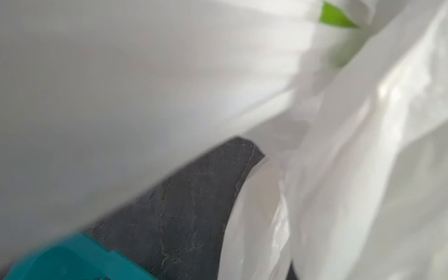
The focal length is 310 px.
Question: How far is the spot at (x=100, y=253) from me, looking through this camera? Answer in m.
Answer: 0.284

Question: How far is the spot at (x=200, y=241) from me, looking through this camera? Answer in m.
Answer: 0.369

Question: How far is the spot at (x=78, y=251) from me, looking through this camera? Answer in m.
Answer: 0.289

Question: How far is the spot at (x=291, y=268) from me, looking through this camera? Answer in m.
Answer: 0.082

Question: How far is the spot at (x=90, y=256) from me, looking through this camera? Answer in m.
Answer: 0.285

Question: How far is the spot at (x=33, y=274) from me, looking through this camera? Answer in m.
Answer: 0.305

